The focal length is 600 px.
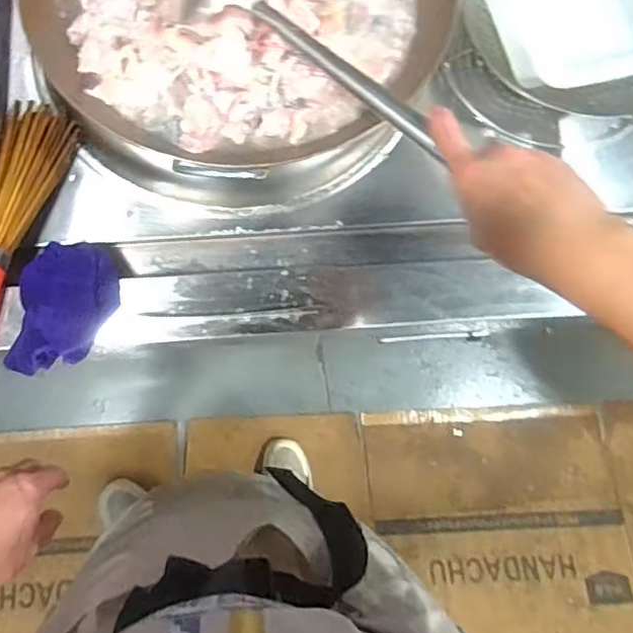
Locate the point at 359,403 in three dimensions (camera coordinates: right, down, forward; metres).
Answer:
(0.084, 0.191, 1.572)

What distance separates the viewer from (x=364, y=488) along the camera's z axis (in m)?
1.524

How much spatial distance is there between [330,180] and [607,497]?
126.1cm

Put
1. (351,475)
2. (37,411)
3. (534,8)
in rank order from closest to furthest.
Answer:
(534,8) < (37,411) < (351,475)

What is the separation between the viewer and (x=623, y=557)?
168.5 centimetres

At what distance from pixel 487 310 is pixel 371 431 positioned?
0.839m

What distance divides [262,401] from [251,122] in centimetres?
100.6

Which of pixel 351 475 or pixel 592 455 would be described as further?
pixel 592 455

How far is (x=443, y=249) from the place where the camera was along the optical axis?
76.5 centimetres

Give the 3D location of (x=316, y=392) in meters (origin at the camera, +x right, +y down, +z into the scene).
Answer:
(-0.017, 0.168, 1.554)

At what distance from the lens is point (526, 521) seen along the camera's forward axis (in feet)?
5.337

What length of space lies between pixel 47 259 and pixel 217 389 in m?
0.950

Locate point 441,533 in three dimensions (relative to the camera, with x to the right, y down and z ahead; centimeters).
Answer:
(25.5, 46.2, 156.6)

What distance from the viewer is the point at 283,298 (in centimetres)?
69.2

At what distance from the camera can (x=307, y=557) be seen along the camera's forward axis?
473 millimetres

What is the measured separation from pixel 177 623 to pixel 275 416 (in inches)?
47.18

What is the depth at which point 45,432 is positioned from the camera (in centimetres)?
137.5

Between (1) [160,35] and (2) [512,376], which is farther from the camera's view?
(2) [512,376]

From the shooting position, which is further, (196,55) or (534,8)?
(534,8)

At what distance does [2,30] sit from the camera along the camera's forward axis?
686 mm

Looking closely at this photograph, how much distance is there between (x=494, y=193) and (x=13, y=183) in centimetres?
51.2

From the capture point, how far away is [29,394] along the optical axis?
135.9cm

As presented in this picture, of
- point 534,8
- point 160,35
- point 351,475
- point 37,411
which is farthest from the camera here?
point 351,475
